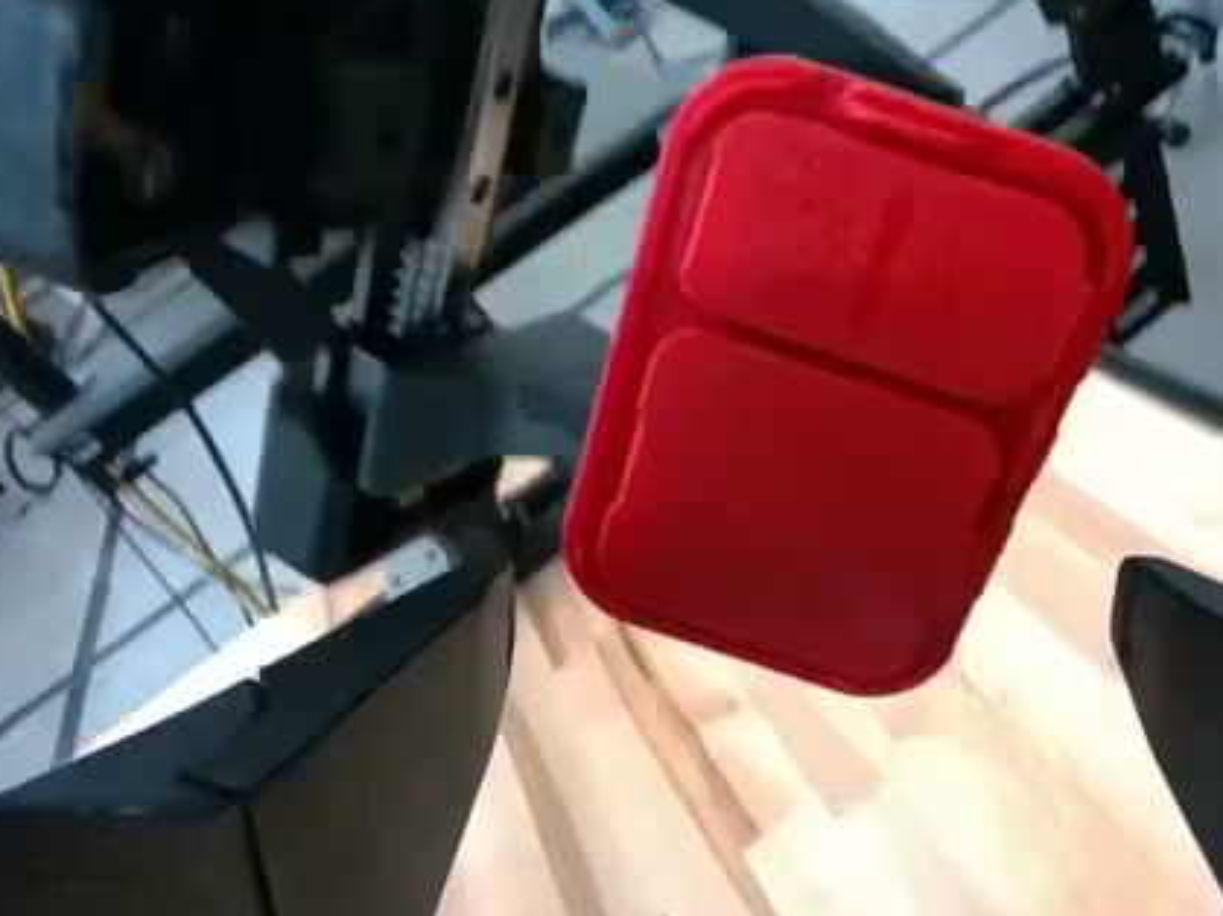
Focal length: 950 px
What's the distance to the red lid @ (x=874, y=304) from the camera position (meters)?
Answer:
0.093 m
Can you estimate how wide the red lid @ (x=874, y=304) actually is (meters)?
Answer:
0.046 m
